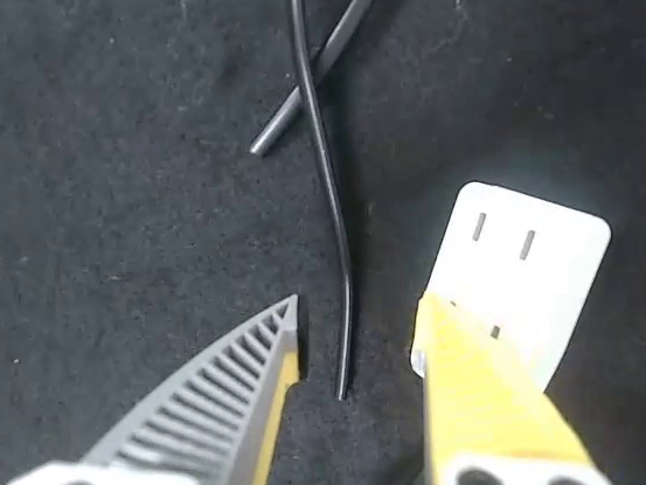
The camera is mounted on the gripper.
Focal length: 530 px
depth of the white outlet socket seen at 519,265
119 millimeters
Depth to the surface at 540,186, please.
131 millimeters
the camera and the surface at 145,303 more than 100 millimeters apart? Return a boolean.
true
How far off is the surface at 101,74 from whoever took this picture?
147 millimeters
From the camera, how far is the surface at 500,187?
133 millimeters
